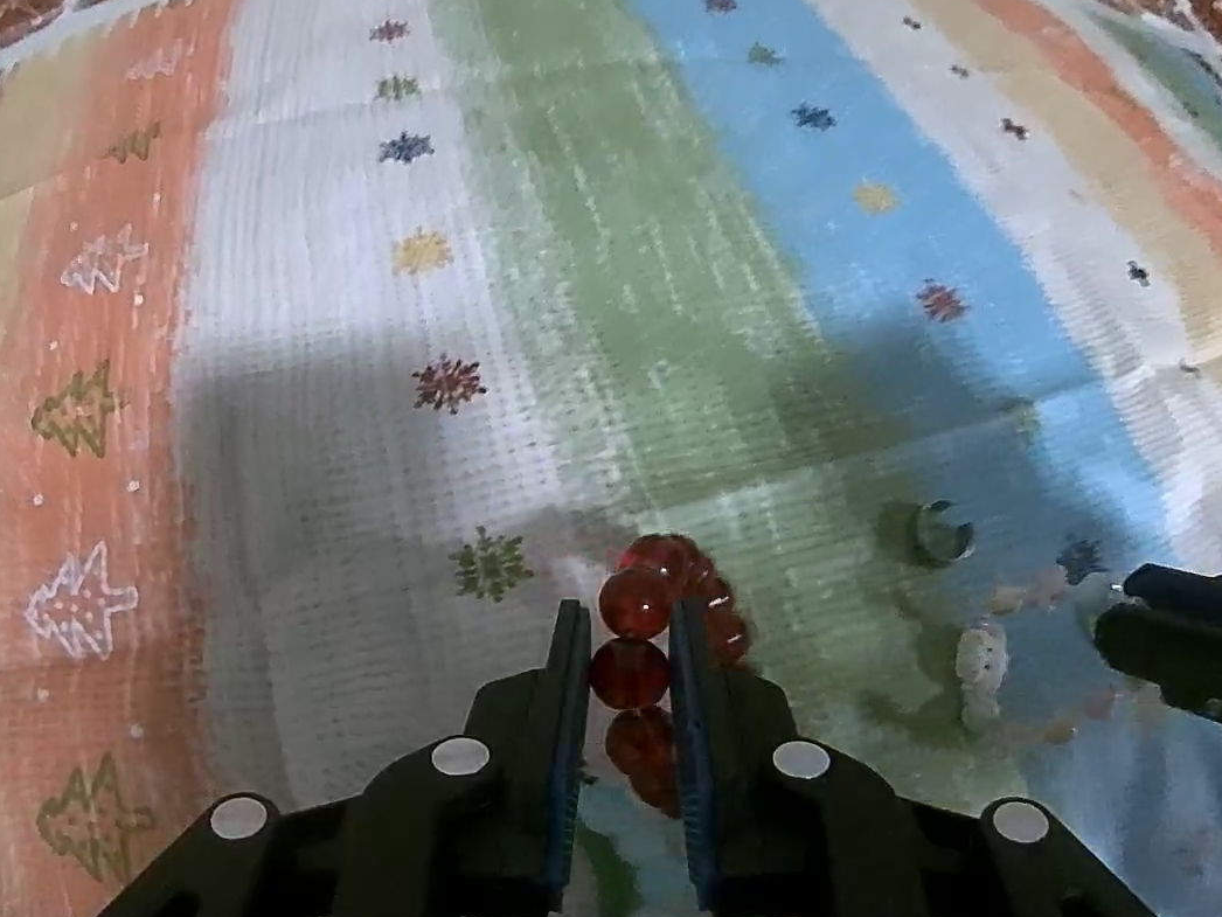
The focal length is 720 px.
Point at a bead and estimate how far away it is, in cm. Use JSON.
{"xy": [637, 598], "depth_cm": 12.7}
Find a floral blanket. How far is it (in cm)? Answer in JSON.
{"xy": [345, 208], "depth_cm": 24.9}
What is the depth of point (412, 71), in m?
0.30
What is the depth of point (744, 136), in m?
0.30
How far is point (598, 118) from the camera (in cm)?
29.3
